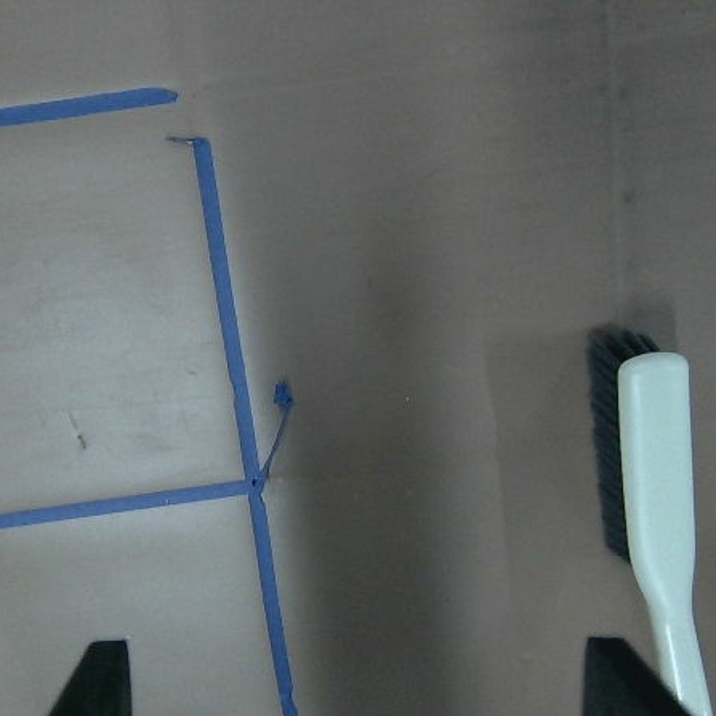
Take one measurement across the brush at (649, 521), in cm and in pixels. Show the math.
Real size ≈ 20.2 cm
Edges: (636, 333), (659, 665)
Size in the image = √((659 − 636)² + (665 − 333)²) = 333 px
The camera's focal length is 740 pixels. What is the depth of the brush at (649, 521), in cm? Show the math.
Distance from the camera = focal length × real size / size in the image = 740 × 20.2 / 333 = 44.9 cm
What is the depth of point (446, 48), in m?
0.422
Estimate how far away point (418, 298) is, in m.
0.452
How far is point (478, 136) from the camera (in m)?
0.433
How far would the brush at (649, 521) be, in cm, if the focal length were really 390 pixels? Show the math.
Distance from the camera = focal length × real size / size in the image = 390 × 20.2 / 333 = 23.7 cm
